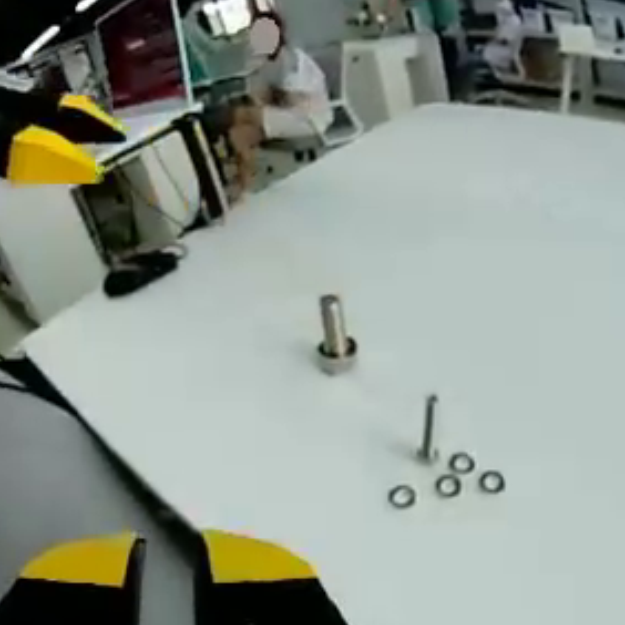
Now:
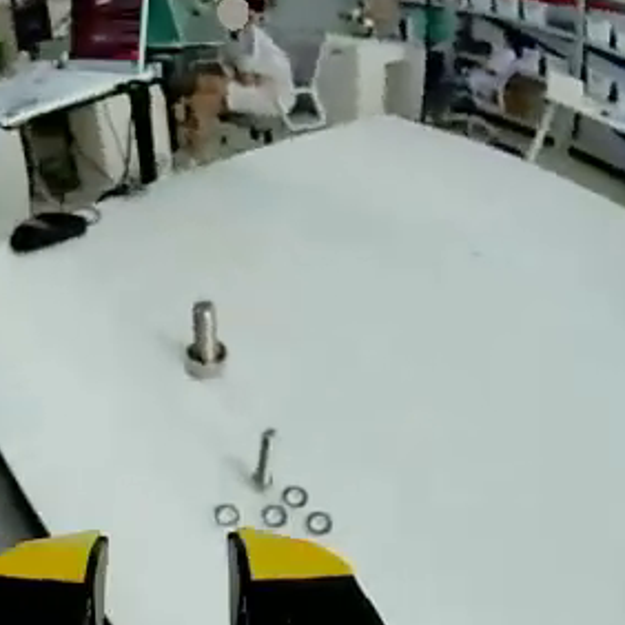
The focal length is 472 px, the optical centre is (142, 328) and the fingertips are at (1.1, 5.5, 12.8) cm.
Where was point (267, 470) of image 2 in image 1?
[432, 442]
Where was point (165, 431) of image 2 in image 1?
[316, 429]
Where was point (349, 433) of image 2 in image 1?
[494, 391]
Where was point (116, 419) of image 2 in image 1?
[263, 429]
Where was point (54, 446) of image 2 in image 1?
[200, 468]
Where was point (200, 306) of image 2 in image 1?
[326, 300]
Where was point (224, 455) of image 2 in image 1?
[384, 439]
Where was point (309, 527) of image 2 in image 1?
[484, 488]
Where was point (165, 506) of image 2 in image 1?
[338, 501]
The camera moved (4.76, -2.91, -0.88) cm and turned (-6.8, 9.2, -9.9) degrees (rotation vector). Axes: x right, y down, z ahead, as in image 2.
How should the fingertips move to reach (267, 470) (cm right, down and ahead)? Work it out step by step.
In image 1: (432, 442)
Lens distortion: too large to triangulate
Estimated depth ≈ 30.6 cm
Right of the camera ≈ 8.6 cm
Down from the camera ≈ 9.8 cm
From the fingertips = (right, down, depth) − fingertips = (8.6, 9.8, 30.6) − (1.1, 5.5, 12.8) = (7.5, 4.3, 17.8) cm
Between the fingers? no
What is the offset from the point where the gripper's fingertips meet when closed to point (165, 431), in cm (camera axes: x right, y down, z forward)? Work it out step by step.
In image 1: (316, 429)
Lens distortion: too large to triangulate
Estimated depth ≈ 37.3 cm
Right of the camera ≈ 1.8 cm
Down from the camera ≈ 8.3 cm
From the fingertips = (right, down, depth) − fingertips = (1.8, 8.3, 37.3) − (1.1, 5.5, 12.8) = (0.7, 2.8, 24.5) cm
Between the fingers? no
